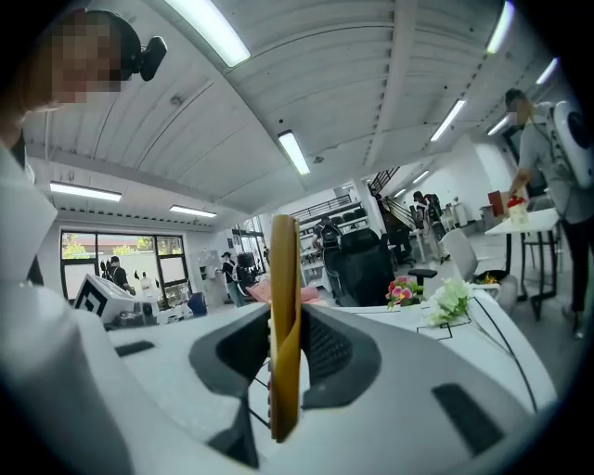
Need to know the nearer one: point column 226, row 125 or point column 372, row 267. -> point column 372, row 267
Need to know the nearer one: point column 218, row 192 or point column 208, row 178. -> point column 208, row 178
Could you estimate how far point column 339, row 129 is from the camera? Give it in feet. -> around 6.5 ft
